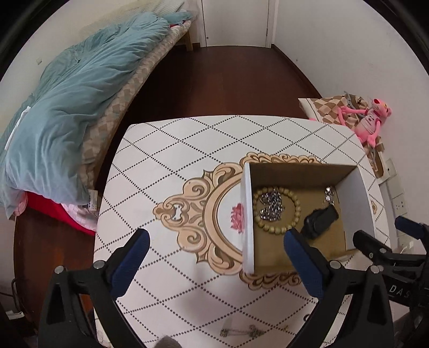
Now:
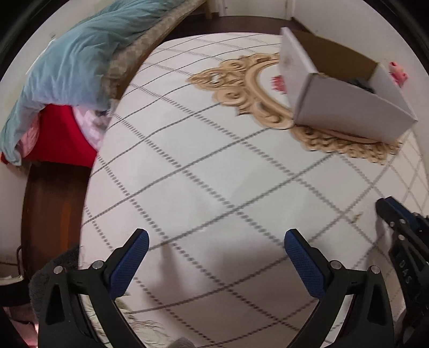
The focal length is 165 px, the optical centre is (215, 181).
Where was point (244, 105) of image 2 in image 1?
[202, 252]
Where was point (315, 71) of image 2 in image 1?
[253, 269]
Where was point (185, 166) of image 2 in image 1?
[160, 301]
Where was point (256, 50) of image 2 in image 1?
[221, 156]
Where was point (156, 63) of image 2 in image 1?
[123, 170]
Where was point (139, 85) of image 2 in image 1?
[111, 204]
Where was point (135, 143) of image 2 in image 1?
hidden
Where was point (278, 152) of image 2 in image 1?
[226, 294]
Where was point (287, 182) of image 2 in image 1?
[230, 314]
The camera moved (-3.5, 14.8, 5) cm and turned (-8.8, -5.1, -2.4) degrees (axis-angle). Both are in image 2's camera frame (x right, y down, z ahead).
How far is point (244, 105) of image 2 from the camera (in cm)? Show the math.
In image 1: (202, 252)
Lens distortion: too large to triangulate
Depth ≈ 17.1 cm
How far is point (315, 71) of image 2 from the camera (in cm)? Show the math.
In image 1: (253, 269)
Lens distortion: too large to triangulate
Depth ≈ 9.0 cm
